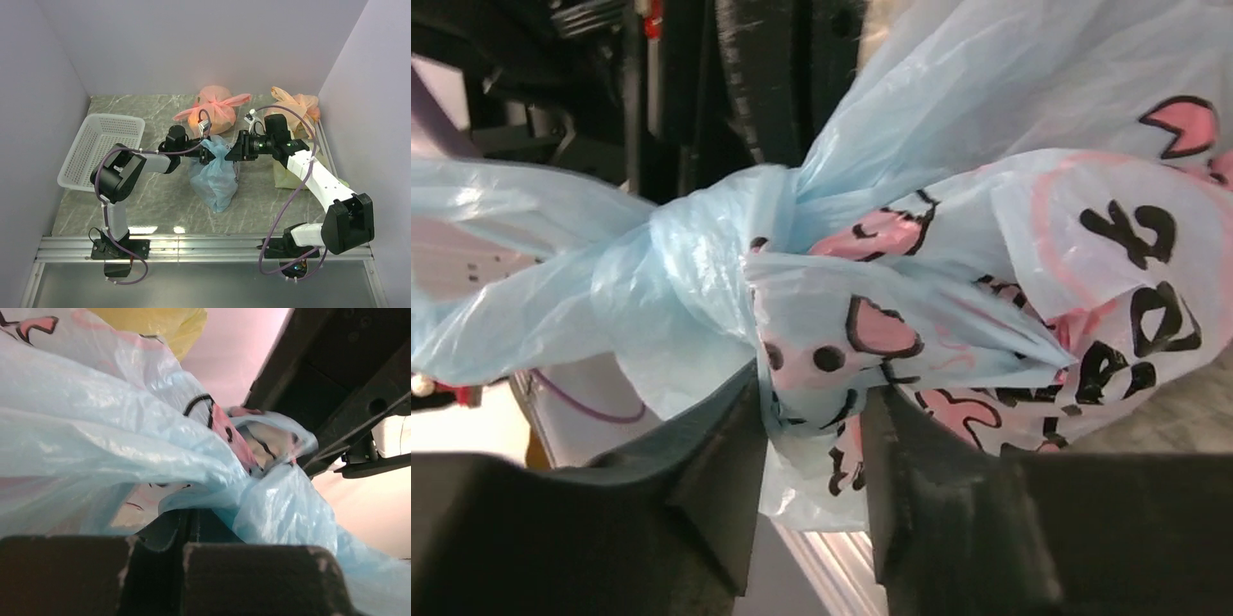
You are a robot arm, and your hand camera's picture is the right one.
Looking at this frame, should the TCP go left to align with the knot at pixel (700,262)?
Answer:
yes
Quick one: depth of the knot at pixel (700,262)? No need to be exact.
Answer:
0.13 meters
